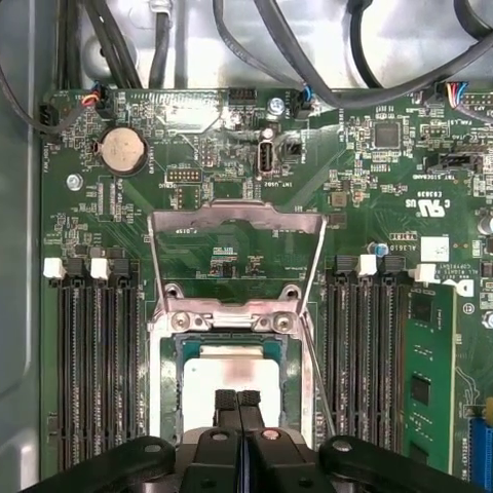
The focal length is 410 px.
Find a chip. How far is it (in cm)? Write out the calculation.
Pixel: (386, 130)
Opposite edges: (387, 122), (387, 148)
Size in the image = 148 - 122 = 26 px
True size: about 1.2 cm
Depth = focal length * true size / size in the image = 410 * 1.2 / 26 = 18.9 cm
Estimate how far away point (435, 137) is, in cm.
18.9
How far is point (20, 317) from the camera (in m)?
0.179
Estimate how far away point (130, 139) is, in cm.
18.6
